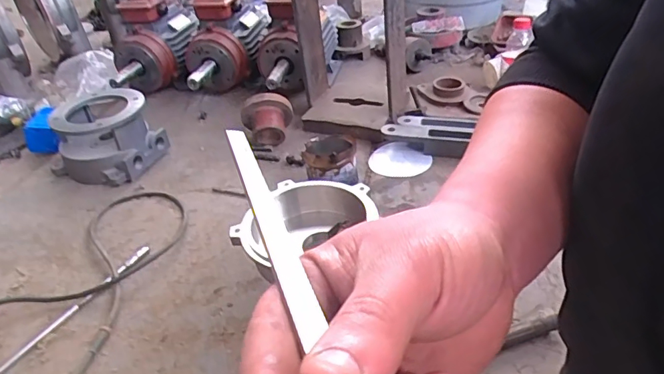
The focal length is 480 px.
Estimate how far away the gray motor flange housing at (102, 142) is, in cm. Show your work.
Endpoints: (57, 136), (168, 137)
Actual size ≈ 24.9 cm
Size in the image = sqrt((168 - 57)^2 + (137 - 136)^2) = 111 px
Depth = focal length * actual size / size in the image = 480 * 24.9 / 111 = 107.7 cm
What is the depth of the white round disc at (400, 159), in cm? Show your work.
Endpoints: (368, 160), (433, 160)
Actual size ≈ 13.5 cm
Size in the image = 433 - 368 = 65 px
Depth = focal length * actual size / size in the image = 480 * 13.5 / 65 = 99.7 cm
